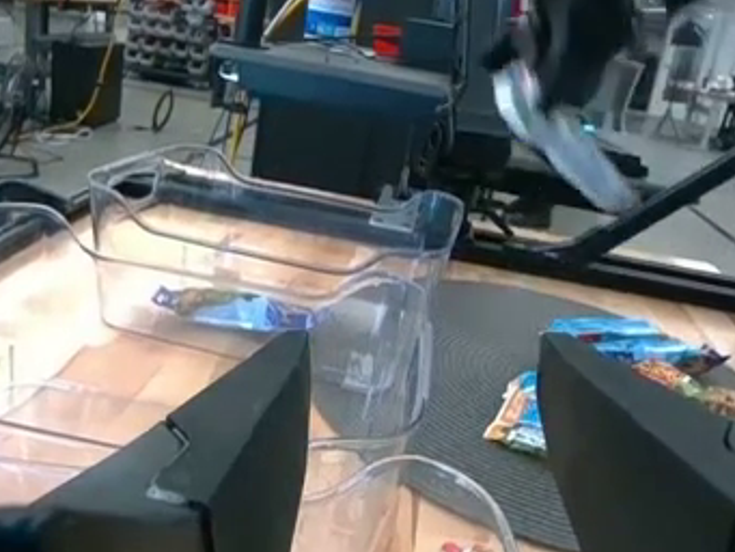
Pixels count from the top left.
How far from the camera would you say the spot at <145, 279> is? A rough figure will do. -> It's 47 centimeters away.
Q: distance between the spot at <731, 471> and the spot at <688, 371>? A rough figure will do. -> My estimate is 46 centimeters.
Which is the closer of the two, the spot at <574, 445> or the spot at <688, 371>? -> It's the spot at <574, 445>.
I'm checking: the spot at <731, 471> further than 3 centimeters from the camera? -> Yep
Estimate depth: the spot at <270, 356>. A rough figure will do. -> 10 centimeters or so.
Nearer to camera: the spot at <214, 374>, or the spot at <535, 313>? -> I'd say the spot at <214, 374>.
